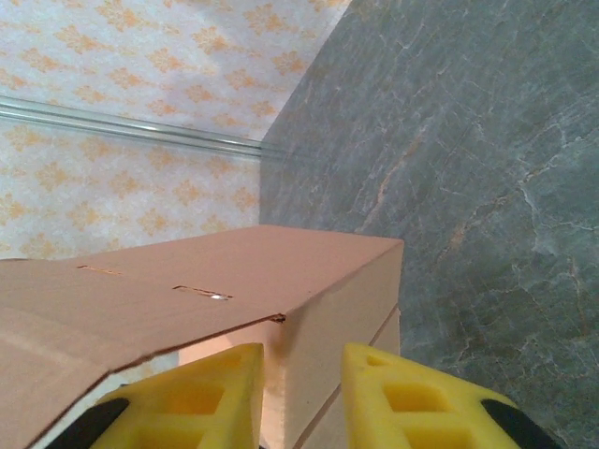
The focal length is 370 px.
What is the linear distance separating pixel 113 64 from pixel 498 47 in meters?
0.57

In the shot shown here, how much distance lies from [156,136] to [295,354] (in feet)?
2.50

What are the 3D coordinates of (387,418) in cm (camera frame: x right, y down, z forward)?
(1.4, 3.2, 5.9)

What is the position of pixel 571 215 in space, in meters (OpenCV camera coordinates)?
(0.147, -0.003, 0.198)

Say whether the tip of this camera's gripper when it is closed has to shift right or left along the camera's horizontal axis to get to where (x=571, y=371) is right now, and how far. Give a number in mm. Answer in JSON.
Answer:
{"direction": "right", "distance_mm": 141}

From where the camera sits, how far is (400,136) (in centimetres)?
35.0

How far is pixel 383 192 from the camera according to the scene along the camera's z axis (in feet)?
1.21

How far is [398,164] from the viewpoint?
0.35m

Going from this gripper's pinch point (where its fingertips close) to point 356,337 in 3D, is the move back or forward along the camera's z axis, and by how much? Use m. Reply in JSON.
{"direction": "forward", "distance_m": 0.052}

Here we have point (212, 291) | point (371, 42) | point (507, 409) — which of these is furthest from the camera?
point (371, 42)

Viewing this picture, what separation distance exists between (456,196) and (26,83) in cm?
73.3

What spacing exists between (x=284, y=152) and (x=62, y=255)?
1.478 feet

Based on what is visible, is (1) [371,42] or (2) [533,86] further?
(1) [371,42]

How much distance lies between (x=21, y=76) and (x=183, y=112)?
0.27 metres

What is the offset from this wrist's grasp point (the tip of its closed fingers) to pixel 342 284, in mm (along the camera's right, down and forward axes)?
(13, -13, 33)

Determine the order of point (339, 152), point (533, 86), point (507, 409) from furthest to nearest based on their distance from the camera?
point (339, 152), point (533, 86), point (507, 409)

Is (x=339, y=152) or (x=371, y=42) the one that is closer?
(x=371, y=42)

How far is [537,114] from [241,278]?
20.8 cm

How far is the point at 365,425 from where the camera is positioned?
0.06m

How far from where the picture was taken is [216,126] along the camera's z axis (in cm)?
78.5

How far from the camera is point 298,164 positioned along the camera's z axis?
0.60m

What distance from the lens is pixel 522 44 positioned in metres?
0.23

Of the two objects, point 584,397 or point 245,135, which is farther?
point 245,135

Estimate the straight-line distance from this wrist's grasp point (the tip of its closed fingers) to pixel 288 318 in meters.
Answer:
0.01

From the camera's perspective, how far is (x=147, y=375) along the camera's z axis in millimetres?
683

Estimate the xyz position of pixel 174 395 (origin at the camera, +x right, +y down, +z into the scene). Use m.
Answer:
(-0.025, 0.034, 0.070)

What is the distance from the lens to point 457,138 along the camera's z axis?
0.922ft
